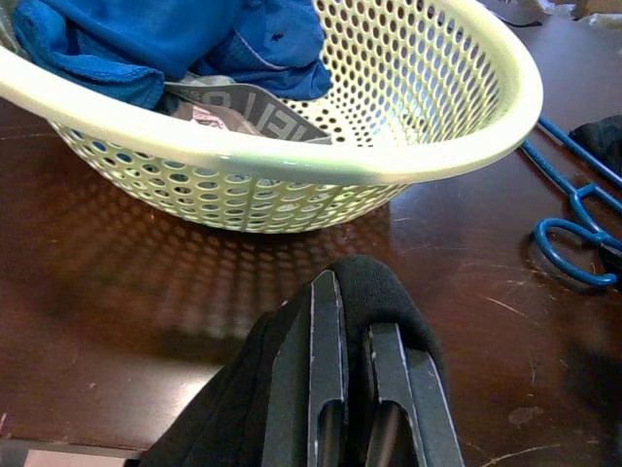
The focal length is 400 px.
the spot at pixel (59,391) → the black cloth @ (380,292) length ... 136 millimeters
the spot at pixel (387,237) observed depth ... 240 millimeters
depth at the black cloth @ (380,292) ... 82 millimeters
